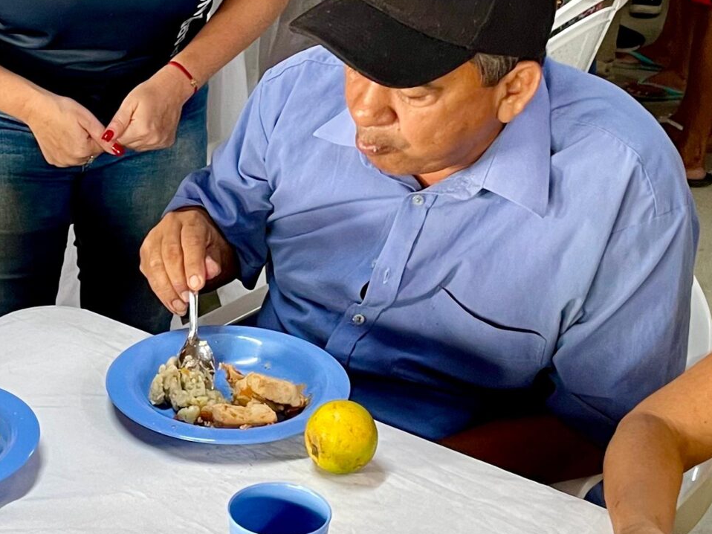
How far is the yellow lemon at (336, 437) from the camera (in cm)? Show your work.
Edges: (341, 399), (341, 474)
Real size ≈ 7.4 cm
Size in pixels = 474 − 399 = 75 px
Focal length ≈ 1450 px
Depth = focal length × real size ÷ size in pixels = 1450 × 7.4 ÷ 75 = 143.1 cm
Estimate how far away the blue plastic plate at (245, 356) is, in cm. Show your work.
Edges: (105, 385), (351, 385)
Real size ≈ 27.9 cm
Size in pixels = 351 − 105 = 246 px
Depth = focal length × real size ÷ size in pixels = 1450 × 27.9 ÷ 246 = 164.5 cm
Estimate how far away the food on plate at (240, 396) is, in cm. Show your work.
Edges: (151, 384), (305, 406)
Real size ≈ 16.9 cm
Size in pixels = √((305 − 151)² + (406 − 384)²) = 156 px
Depth = focal length × real size ÷ size in pixels = 1450 × 16.9 ÷ 156 = 157.1 cm
